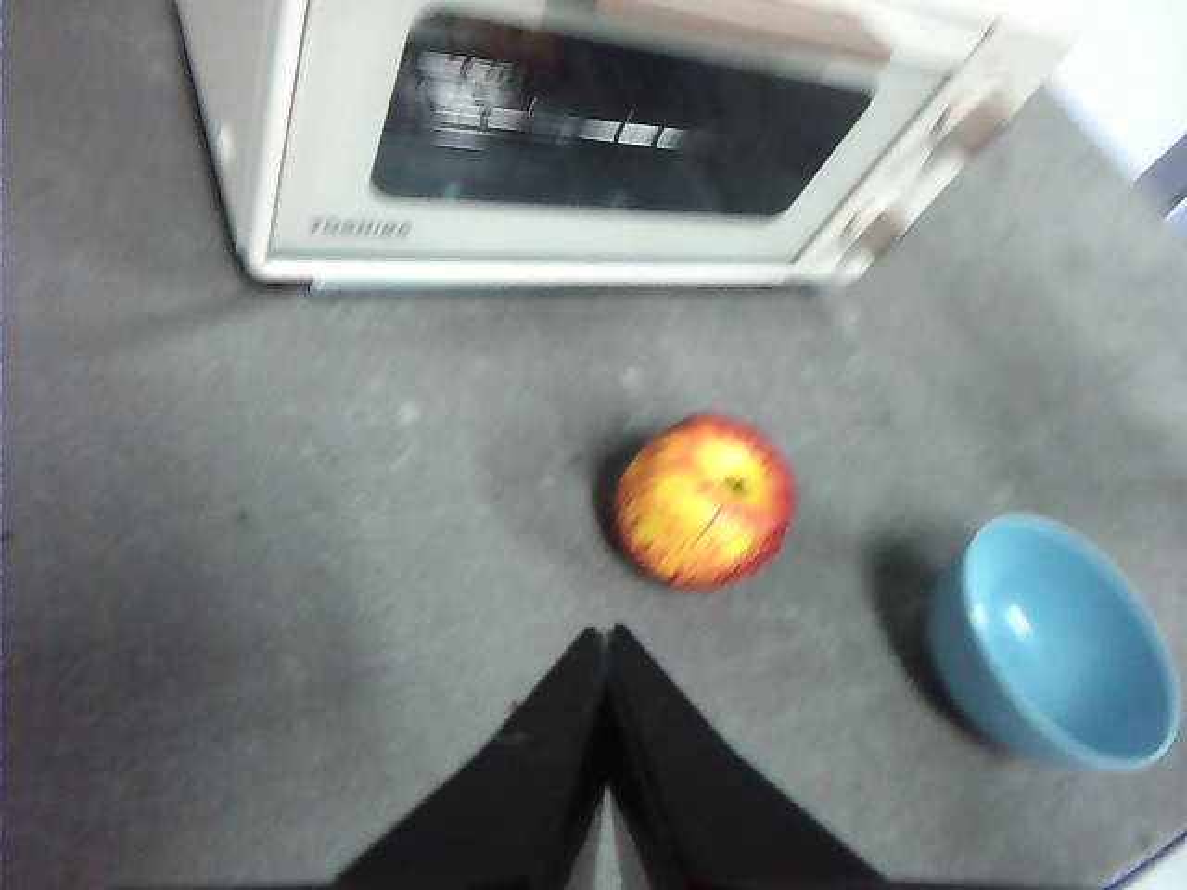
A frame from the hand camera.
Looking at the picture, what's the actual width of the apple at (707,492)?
about 8 cm
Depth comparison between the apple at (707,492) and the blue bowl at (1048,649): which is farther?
the blue bowl
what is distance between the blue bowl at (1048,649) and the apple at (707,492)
about 23 cm
